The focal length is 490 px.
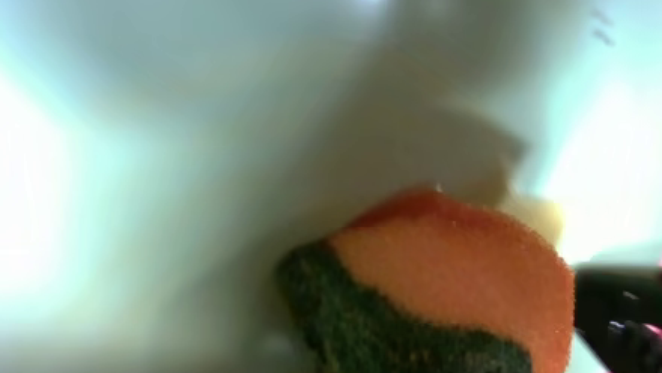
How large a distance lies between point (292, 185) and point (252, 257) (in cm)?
1.2

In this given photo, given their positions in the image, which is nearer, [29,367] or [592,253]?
[29,367]

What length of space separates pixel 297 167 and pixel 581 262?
0.355ft

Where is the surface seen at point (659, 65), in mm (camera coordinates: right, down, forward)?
(81, -30, 113)

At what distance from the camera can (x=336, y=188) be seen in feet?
0.237

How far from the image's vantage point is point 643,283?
112 millimetres

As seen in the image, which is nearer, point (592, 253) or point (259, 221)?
point (259, 221)

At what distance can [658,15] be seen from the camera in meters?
0.103

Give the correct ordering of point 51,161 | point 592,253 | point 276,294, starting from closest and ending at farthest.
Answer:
point 51,161, point 276,294, point 592,253

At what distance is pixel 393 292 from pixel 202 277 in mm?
27

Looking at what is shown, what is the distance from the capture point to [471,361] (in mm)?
69

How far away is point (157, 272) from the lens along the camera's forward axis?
6.3 centimetres

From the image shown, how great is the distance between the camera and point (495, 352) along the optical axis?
72mm

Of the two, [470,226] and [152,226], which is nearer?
[152,226]

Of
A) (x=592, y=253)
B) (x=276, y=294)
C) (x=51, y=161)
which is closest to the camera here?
(x=51, y=161)

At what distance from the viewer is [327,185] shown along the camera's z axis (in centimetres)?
7.1

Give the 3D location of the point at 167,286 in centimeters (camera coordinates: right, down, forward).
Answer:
(-2.1, 1.3, 6.5)

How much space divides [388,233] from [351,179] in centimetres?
1.2

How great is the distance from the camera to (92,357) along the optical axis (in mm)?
63

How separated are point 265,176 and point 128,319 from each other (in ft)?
0.081

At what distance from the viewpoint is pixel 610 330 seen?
0.116 m

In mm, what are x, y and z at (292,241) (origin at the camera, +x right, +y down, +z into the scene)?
(-5, 8, 73)
